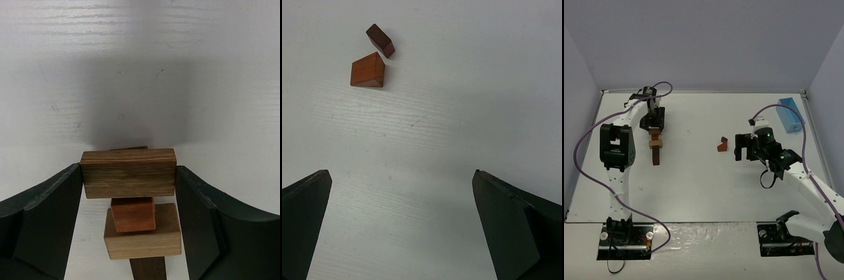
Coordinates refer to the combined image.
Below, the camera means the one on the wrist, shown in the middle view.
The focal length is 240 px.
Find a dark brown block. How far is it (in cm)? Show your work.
Pixel: (380, 40)
Endpoints: (368, 28), (393, 52)
Span in pixels = √((393 − 368)² + (52 − 28)²) = 35 px
True span ≈ 3.8 cm
Depth = focal length × true span ÷ span in pixels = 240 × 3.8 ÷ 35 = 26.1 cm
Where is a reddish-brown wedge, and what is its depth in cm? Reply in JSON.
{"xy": [368, 71], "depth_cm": 26.1}
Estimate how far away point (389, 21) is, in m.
0.292
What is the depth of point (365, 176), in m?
0.291
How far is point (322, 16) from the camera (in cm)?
30.3
